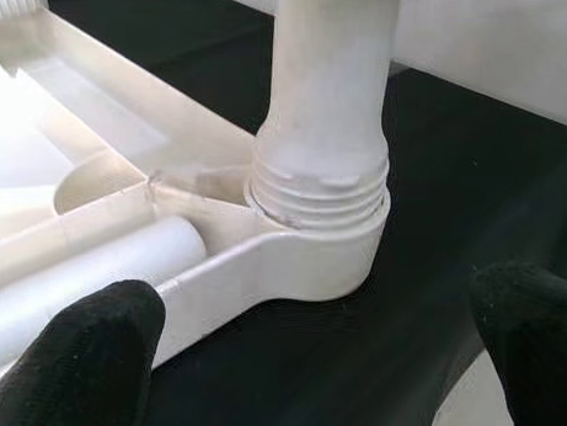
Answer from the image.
<question>What distance is the point at <369, 366> from the camera at?</question>
<answer>about 0.190m</answer>
<question>Does the point at <201, 366> fall at a range of less than 0.3m from the camera? Yes or no?</question>
<answer>yes</answer>
<question>Can you estimate how far the point at <380, 371> is from the point at <369, 366>?</question>
<answer>about 0.005m</answer>
